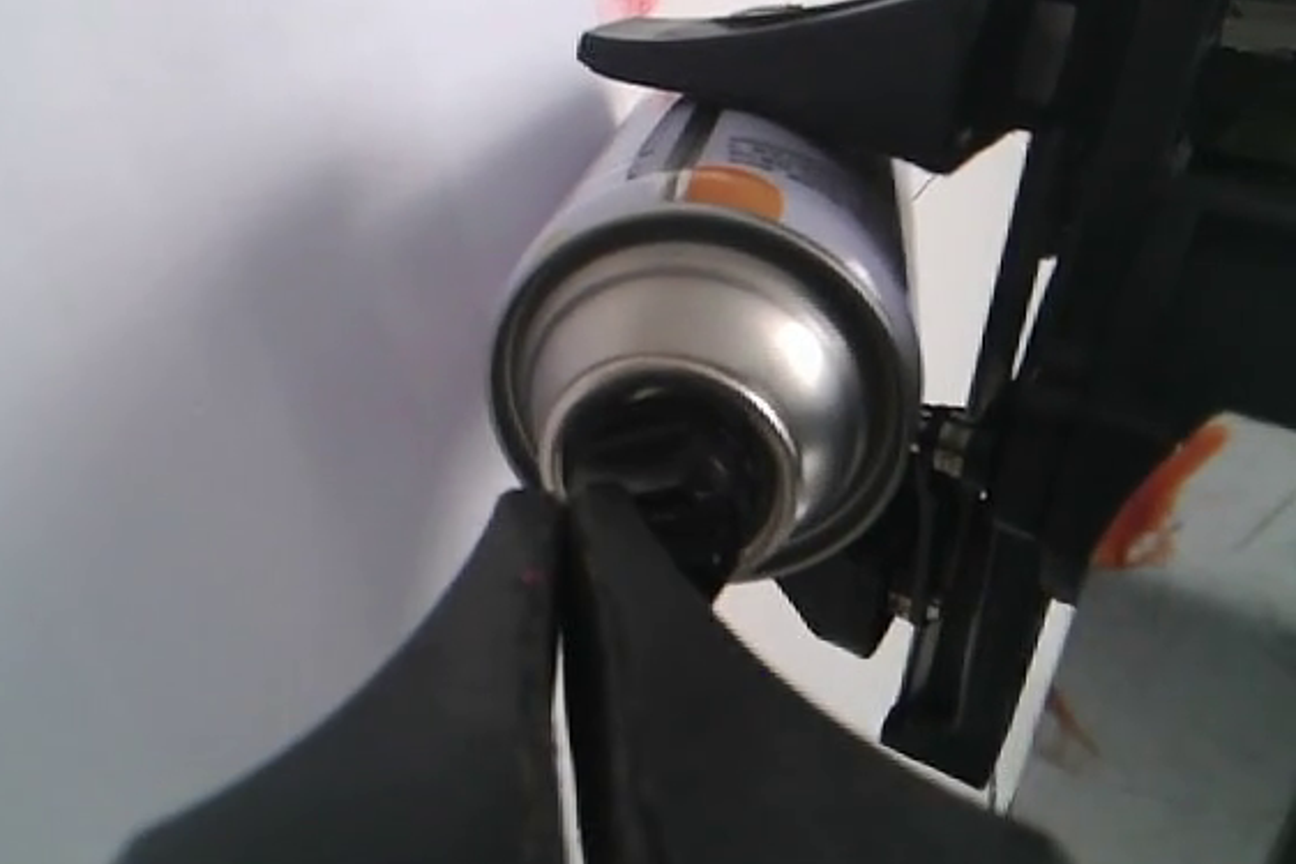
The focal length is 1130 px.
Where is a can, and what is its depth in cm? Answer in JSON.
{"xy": [704, 346], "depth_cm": 13.9}
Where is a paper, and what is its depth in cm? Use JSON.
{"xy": [213, 109], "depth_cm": 20.6}
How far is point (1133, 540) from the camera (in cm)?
11.5
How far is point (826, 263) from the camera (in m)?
0.14
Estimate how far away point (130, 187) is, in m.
0.20
